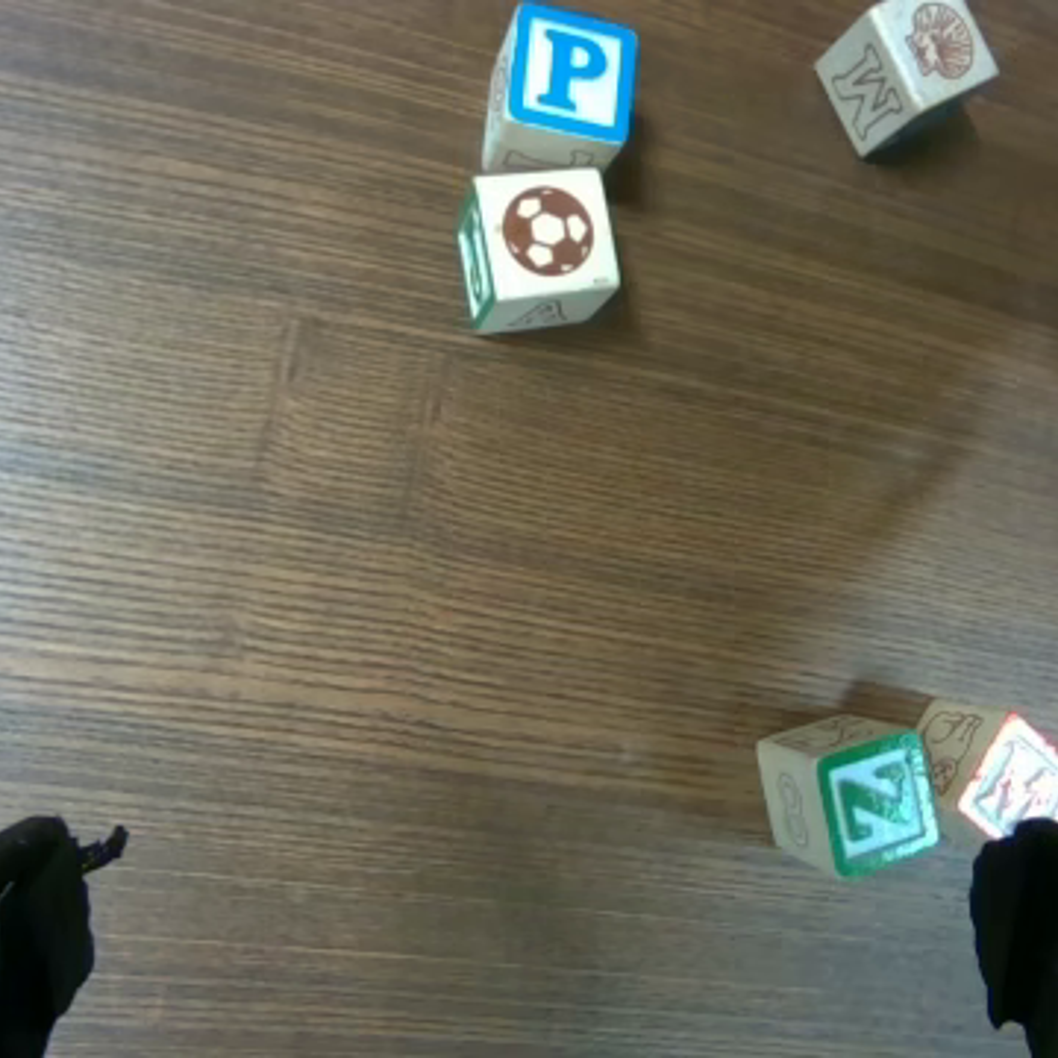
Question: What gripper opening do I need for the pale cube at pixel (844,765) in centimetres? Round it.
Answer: 4 cm

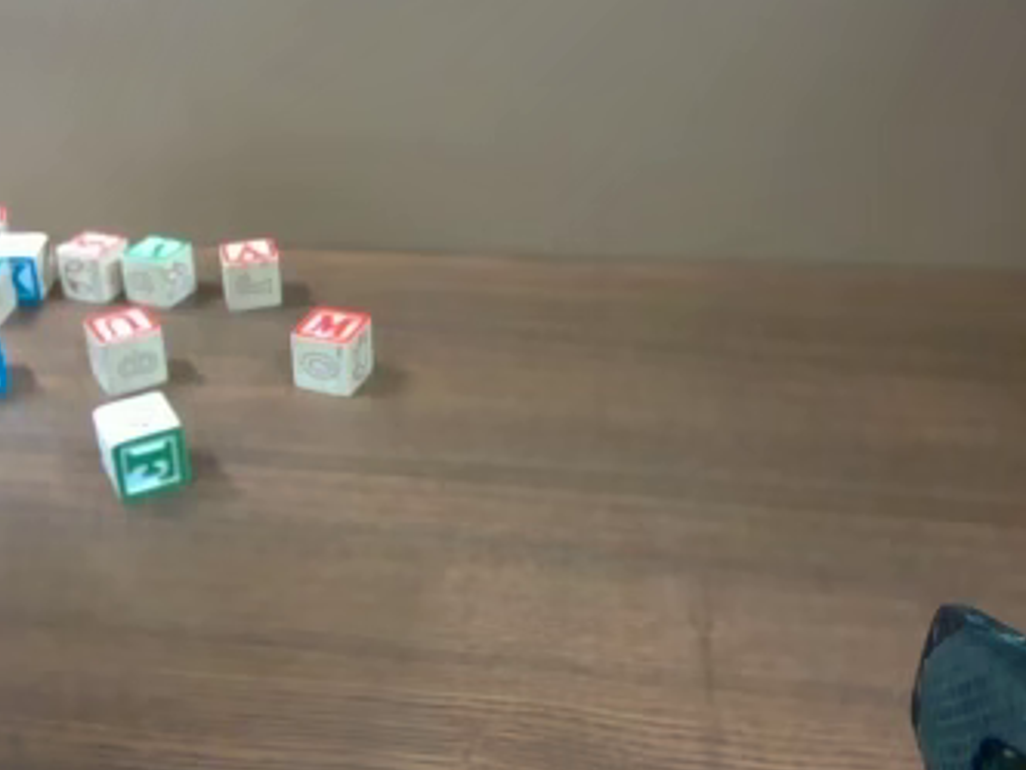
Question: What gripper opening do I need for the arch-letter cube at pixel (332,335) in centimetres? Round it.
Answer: 4 cm

